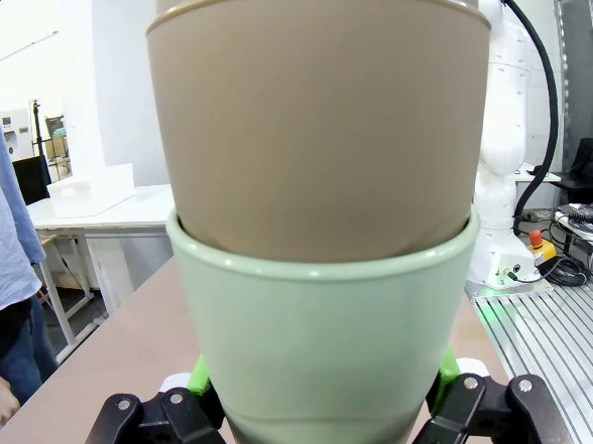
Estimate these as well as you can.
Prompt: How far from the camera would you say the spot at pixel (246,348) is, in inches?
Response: 2.9 in.

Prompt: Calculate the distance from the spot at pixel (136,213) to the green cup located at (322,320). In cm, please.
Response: 137.2 cm.

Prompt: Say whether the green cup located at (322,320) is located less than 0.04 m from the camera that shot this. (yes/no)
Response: No.

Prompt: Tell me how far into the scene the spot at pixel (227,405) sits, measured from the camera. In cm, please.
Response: 9.3 cm.

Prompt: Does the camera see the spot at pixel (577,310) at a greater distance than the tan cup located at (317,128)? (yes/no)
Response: Yes.

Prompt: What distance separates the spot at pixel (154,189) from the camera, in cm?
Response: 169.8 cm.

